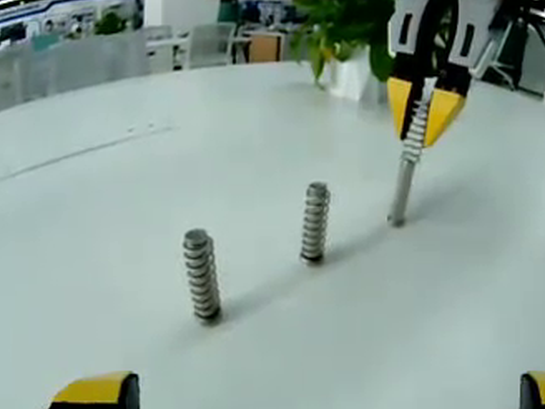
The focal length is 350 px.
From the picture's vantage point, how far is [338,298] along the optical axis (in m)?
0.211

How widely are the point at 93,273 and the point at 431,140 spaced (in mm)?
264

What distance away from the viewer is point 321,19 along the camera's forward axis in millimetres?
672

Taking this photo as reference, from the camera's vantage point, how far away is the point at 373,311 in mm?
201

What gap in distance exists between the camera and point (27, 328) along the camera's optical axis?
0.581 feet

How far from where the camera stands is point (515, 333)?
17.4 cm

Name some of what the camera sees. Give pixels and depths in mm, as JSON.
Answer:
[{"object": "pin", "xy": [402, 192], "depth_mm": 272}]

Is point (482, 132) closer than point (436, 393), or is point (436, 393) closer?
point (436, 393)

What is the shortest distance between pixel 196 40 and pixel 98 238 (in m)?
3.051

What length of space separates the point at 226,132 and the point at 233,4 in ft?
12.119

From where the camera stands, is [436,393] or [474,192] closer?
[436,393]

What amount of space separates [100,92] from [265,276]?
0.821m

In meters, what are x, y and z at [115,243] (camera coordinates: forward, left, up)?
(0.259, 0.125, -0.029)

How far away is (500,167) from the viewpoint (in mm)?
429

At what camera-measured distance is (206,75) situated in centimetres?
96.3

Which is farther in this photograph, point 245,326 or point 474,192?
point 474,192

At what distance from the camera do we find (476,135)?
1.851 feet

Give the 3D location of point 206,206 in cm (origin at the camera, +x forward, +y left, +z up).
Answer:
(31.0, 5.8, -0.2)
